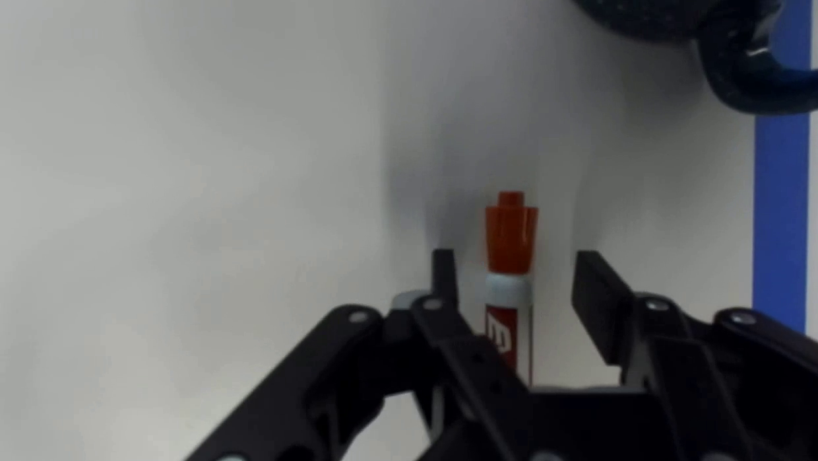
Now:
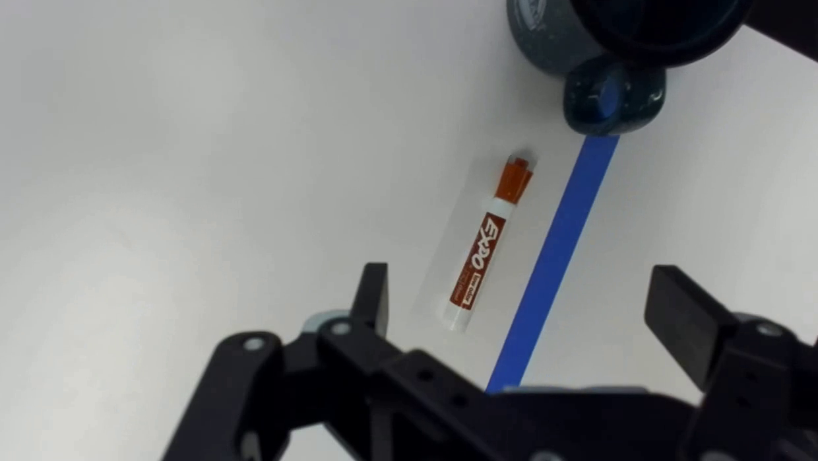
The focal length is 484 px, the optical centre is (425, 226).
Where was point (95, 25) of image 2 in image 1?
out of view
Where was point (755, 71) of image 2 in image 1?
out of view
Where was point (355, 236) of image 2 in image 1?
hidden
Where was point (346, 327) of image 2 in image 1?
on the gripper
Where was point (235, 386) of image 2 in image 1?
on the gripper
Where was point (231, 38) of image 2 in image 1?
[144, 195]
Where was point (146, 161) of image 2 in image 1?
[79, 435]
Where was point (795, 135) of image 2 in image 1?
out of view
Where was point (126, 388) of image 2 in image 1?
out of view
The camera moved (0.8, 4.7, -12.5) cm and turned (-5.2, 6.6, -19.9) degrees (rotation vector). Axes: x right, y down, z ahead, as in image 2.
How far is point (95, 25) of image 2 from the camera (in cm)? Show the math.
In image 1: out of view, so can't triangulate
Depth by eye: about 26.3 cm
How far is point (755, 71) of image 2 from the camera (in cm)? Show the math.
In image 1: out of view, so can't triangulate
Depth by eye: about 34.0 cm
